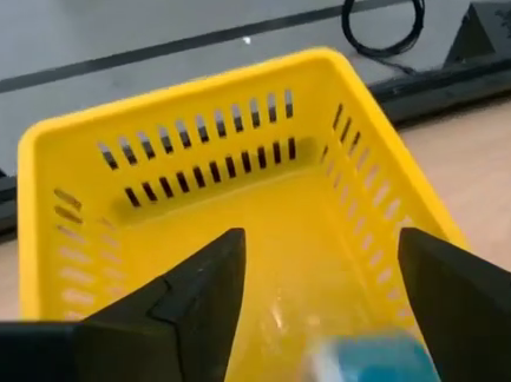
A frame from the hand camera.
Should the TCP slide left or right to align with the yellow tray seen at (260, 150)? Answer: left
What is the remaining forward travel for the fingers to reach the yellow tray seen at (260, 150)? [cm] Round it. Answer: 6 cm
